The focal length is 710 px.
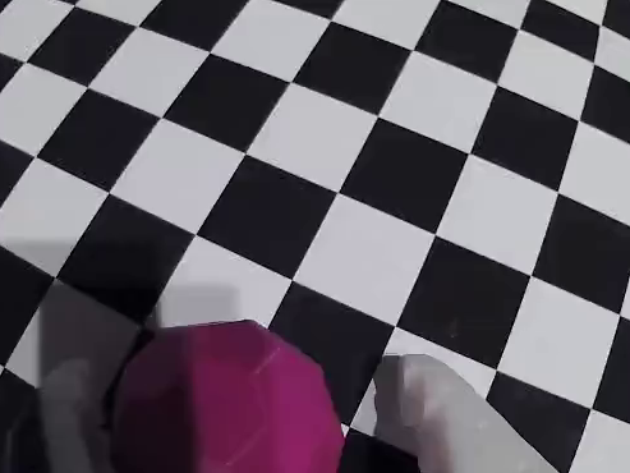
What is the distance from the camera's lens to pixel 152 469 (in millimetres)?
84

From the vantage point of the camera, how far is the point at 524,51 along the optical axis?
0.505 feet

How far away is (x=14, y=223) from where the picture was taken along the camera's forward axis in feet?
0.424

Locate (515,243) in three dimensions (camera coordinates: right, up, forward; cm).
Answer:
(3.9, -0.1, 13.1)

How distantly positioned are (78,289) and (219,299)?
27mm

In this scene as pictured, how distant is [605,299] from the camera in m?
0.126

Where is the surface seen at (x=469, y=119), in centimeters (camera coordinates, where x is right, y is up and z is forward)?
(3.2, 2.5, 14.4)

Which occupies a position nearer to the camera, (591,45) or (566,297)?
(566,297)

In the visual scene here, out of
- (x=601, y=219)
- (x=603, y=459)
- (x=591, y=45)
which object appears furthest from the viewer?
(x=591, y=45)

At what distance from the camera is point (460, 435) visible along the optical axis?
0.302 feet

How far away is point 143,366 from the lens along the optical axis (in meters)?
0.092

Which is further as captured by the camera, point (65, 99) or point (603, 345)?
point (65, 99)

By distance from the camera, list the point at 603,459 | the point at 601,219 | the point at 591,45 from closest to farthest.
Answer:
the point at 603,459
the point at 601,219
the point at 591,45

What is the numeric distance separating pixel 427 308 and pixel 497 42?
0.069m

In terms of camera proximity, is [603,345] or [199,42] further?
[199,42]

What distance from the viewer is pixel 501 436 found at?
0.090m

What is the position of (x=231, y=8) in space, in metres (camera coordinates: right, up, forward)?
(-0.020, 0.054, 0.156)

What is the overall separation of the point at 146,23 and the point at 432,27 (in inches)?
2.64

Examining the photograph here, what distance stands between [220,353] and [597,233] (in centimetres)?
8.3

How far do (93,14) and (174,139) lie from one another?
4.6cm

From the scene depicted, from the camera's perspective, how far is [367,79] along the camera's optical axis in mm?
148

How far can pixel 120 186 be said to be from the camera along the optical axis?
134 millimetres

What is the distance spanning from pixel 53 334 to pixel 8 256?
0.065ft
